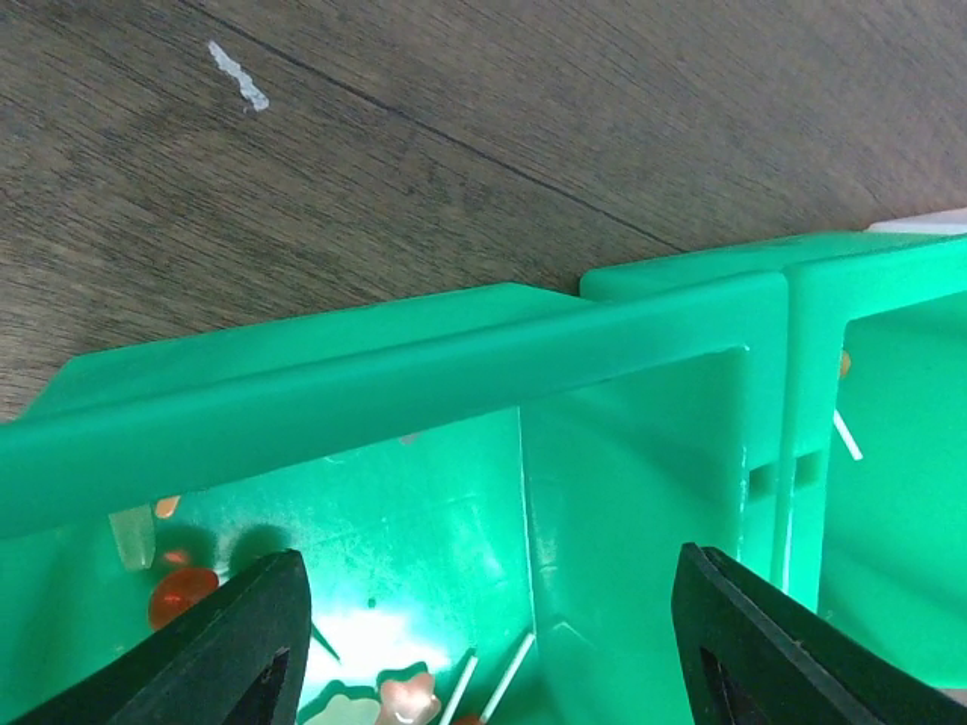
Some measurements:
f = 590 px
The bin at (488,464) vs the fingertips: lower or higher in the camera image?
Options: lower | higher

higher

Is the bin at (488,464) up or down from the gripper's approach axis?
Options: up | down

down

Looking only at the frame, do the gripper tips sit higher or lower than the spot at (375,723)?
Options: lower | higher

higher

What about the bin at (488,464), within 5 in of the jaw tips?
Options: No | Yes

Yes

